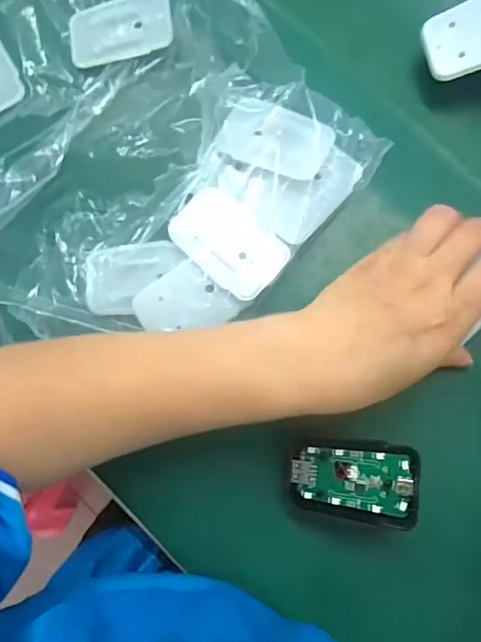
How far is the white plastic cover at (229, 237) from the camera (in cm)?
31.8
